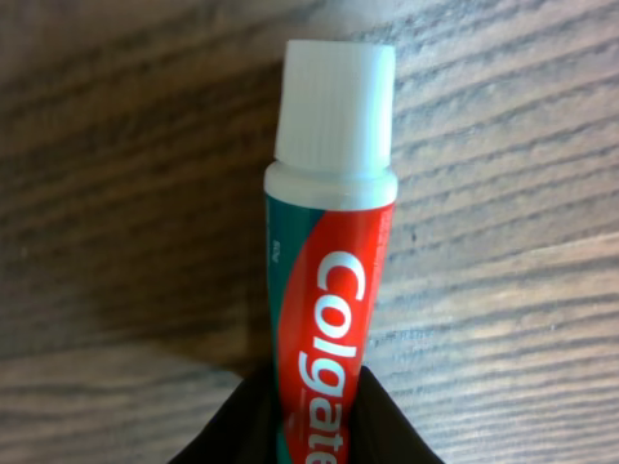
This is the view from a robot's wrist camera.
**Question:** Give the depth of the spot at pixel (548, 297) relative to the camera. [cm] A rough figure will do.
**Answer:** 10cm.

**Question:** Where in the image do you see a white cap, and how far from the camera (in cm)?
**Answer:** (335, 105), 6cm

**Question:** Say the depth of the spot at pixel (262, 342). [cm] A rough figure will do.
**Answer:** 10cm.

